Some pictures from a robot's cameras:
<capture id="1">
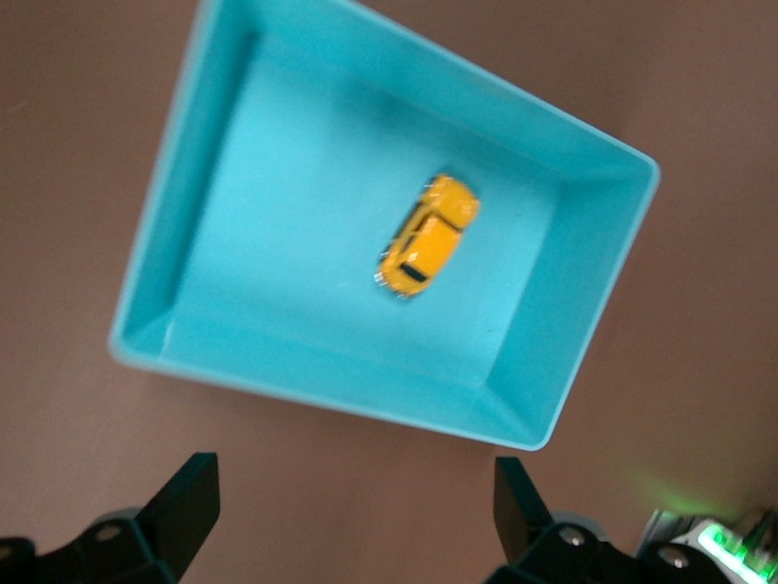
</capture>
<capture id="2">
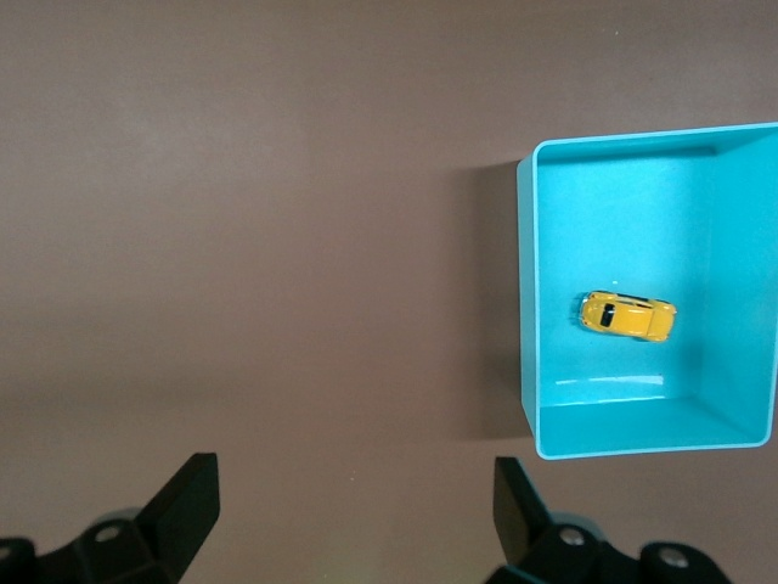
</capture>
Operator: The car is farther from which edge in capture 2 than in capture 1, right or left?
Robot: left
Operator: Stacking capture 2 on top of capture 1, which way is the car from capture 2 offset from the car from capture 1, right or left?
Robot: right
